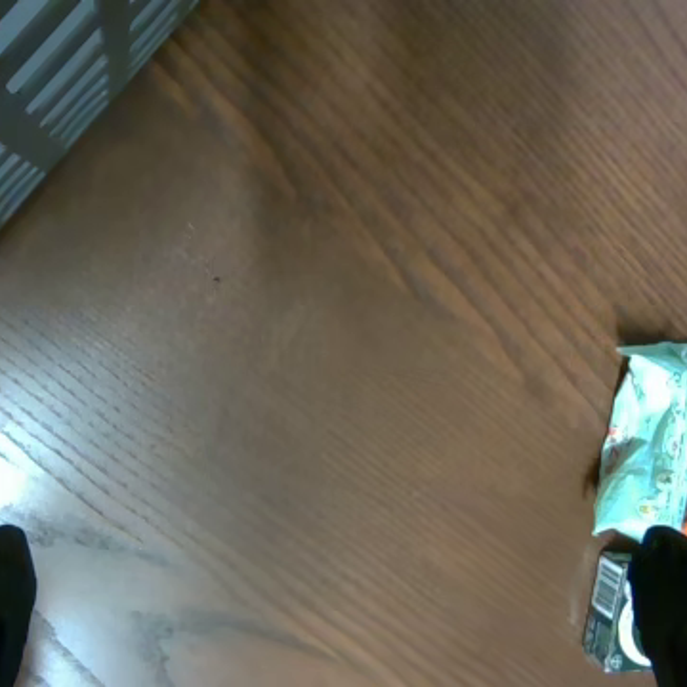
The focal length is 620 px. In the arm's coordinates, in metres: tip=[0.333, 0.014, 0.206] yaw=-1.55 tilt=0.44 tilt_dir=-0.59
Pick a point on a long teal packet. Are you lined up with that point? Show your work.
Long teal packet: pixel (661, 436)
Where the gripper would land: (208, 371)
Offset right in the image ≈ 0.238 m
Offset up in the image ≈ -0.038 m
Image right, in the arm's axes = (cos(yaw), sin(yaw)) = (cos(-1.55), sin(-1.55)) = (0.021, -1.000)
Image up, in the arm's axes = (-sin(yaw), cos(yaw)) = (1.000, 0.021)
Move = offset right × image right + offset up × image up = 0.238 × (0.021, -1.000) + (-0.038) × (1.000, 0.021) = (-0.033, -0.239) m
New position = tip + move = (0.333, 0.014) + (-0.033, -0.239) = (0.300, -0.225) m
Length of the move = √((-0.033)² + (-0.239)²) = 0.241 m
Lined up (within 0.02 m)? 0.241 ≥ 0.02, so no
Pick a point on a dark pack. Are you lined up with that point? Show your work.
Dark pack: pixel (615, 607)
Where the gripper would land: (208, 371)
Offset right in the image ≈ 0.230 m
Offset up in the image ≈ -0.144 m
Image right, in the arm's axes = (cos(yaw), sin(yaw)) = (cos(-1.55), sin(-1.55)) = (0.021, -1.000)
Image up, in the arm's axes = (-sin(yaw), cos(yaw)) = (1.000, 0.021)
Move = offset right × image right + offset up × image up = 0.230 × (0.021, -1.000) + (-0.144) × (1.000, 0.021) = (-0.139, -0.233) m
New position = tip + move = (0.333, 0.014) + (-0.139, -0.233) = (0.194, -0.219) m
Length of the move = √((-0.139)² + (-0.233)²) = 0.271 m
Lined up (within 0.02 m)? 0.271 ≥ 0.02, so no
